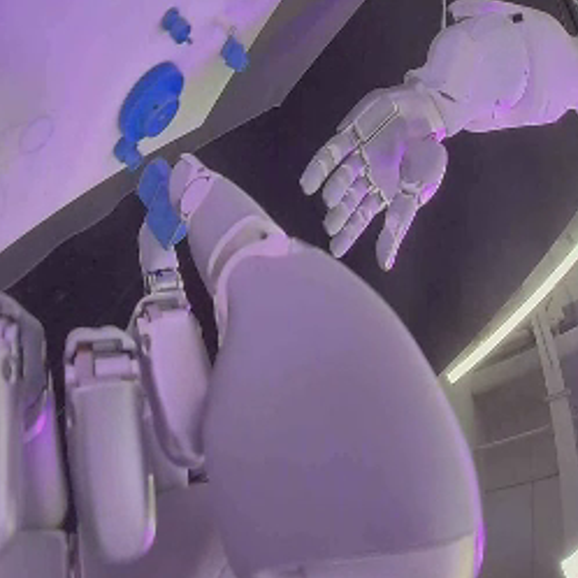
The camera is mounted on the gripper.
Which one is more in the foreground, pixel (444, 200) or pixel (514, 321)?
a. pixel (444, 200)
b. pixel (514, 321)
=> a.
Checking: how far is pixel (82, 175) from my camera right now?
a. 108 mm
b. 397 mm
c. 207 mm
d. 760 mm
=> c.
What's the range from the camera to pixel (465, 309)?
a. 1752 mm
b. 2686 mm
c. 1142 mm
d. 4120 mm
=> c.
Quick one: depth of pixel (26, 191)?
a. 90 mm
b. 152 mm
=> b.
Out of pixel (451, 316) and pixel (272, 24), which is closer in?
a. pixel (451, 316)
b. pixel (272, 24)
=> b.
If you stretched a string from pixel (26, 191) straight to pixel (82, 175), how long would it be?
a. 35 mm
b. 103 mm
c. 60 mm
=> c.
